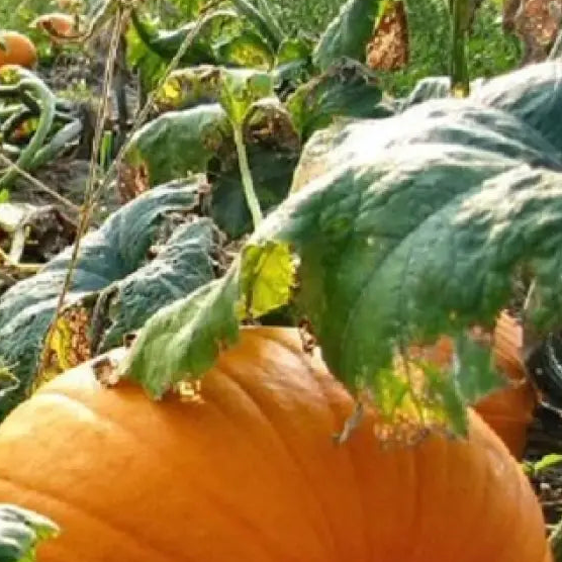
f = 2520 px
The Euclidean distance from the dried leaf at pixel column 389, row 39 to the wilted leaf at pixel column 106, row 282 measures 0.79 metres.
